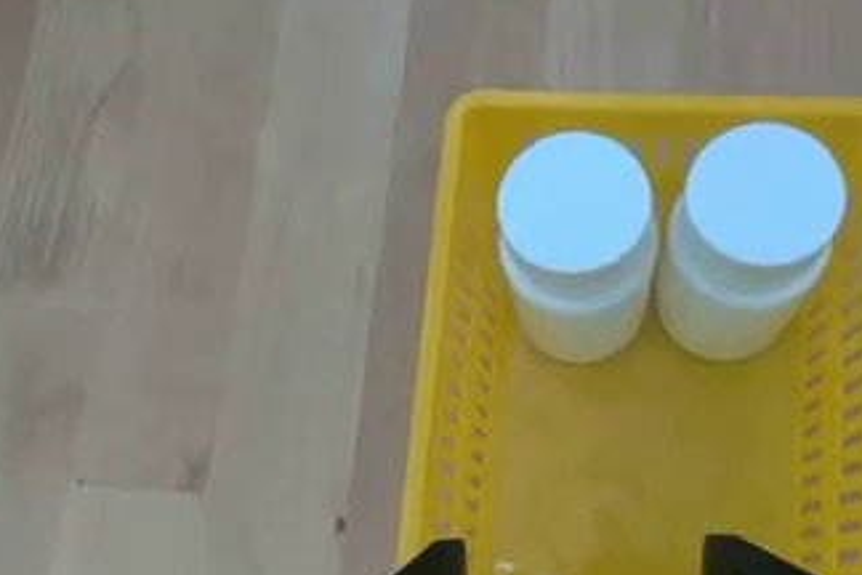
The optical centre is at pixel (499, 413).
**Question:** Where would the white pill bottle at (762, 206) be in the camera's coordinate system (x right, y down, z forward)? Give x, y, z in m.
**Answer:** (0.059, -0.047, 0.193)

